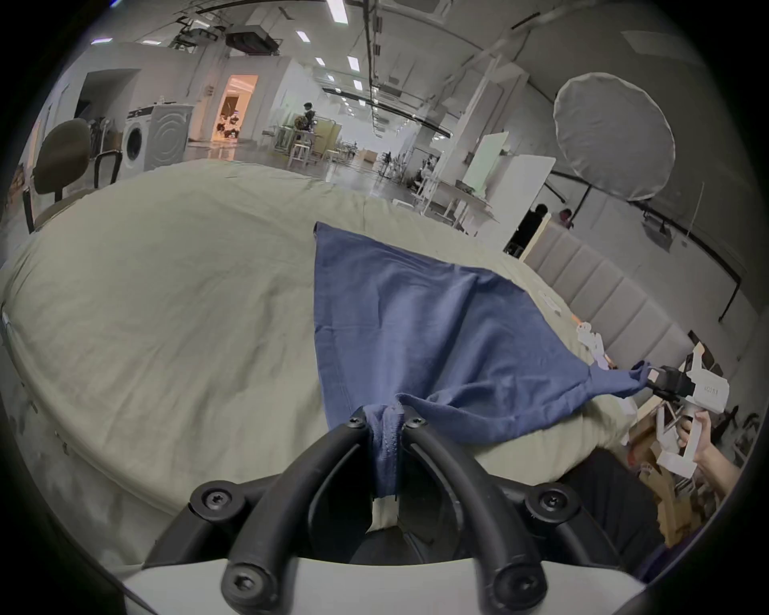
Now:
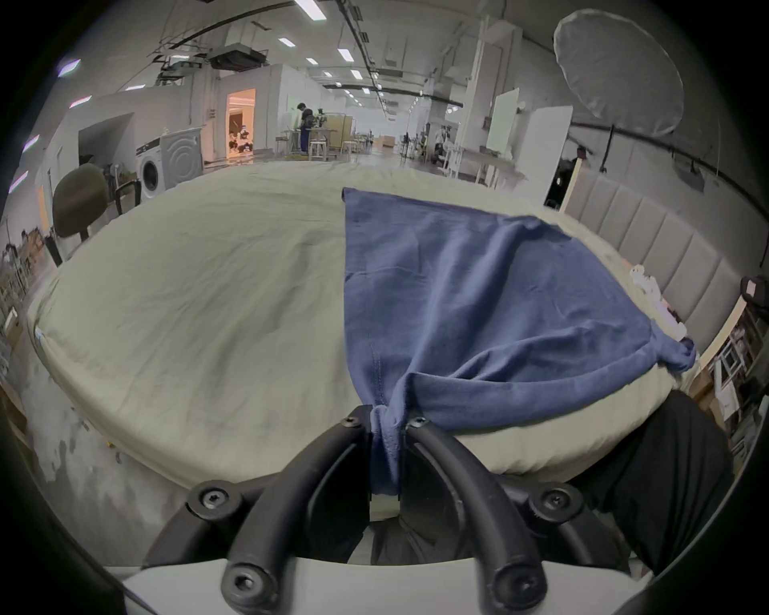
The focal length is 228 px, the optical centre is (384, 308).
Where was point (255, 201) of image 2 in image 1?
[227, 220]
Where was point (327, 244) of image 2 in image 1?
[291, 295]
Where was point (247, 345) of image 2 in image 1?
[219, 403]
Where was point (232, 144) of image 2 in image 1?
[220, 127]
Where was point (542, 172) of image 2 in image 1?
[511, 215]
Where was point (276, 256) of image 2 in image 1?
[243, 303]
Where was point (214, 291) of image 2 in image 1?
[184, 335]
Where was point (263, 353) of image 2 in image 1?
[233, 413]
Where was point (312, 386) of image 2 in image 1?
[276, 447]
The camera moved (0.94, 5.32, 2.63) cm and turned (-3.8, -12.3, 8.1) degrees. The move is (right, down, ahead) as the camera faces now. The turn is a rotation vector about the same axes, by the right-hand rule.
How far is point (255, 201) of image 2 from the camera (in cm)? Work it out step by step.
In image 1: (227, 220)
Lens distortion: too large to triangulate
Depth ~ 36.0 cm
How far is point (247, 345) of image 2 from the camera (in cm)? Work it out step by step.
In image 1: (219, 403)
Lens distortion: too large to triangulate
Depth ~ 13.7 cm
